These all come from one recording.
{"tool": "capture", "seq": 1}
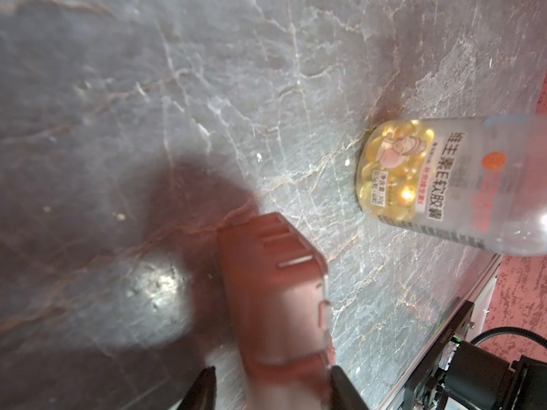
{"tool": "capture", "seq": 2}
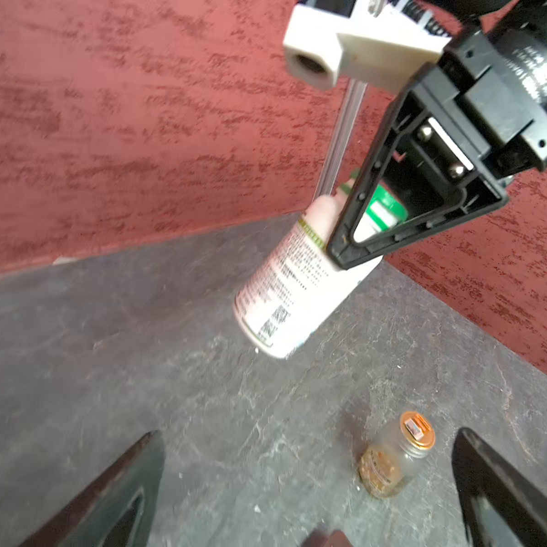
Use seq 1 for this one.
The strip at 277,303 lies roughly 4 centimetres from the fingertips.
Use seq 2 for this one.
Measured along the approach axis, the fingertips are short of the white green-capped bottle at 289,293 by 8 centimetres.
